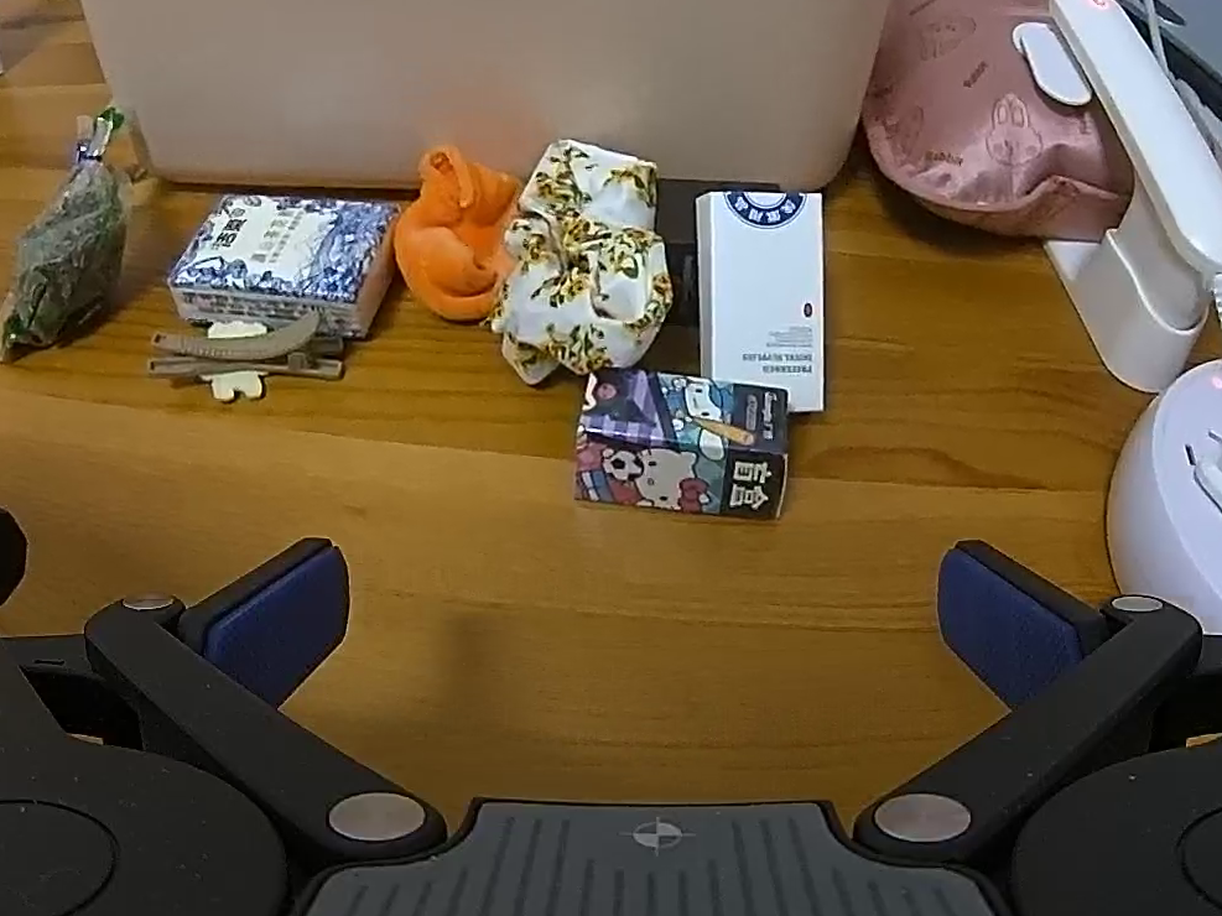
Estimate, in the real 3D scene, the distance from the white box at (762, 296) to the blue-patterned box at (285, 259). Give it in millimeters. Around 139 mm.
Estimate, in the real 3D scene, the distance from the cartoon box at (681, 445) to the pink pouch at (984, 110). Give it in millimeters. Around 165 mm.
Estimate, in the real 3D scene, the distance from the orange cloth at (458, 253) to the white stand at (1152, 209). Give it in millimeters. Around 214 mm.
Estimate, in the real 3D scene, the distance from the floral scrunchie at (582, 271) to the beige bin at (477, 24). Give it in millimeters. Around 87 mm.
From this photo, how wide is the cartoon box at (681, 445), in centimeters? About 3.4 cm across.
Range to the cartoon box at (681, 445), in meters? The cartoon box at (681, 445) sits about 0.217 m away.
